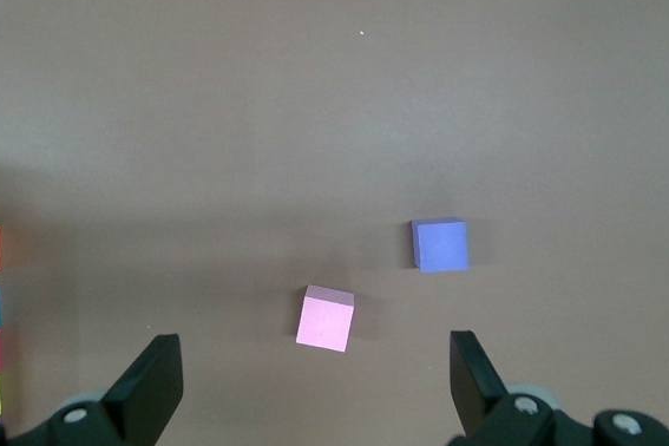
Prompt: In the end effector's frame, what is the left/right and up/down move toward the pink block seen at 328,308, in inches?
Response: Left: 0.3 in; down: 6.1 in

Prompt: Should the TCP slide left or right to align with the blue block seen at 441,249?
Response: Right

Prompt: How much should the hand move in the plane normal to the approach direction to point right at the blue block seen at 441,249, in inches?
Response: Right: 5.2 in; down: 3.1 in

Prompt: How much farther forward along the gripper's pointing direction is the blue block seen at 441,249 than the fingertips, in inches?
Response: 15.5 in

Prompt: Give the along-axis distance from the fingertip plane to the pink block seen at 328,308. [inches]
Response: 15.5 in

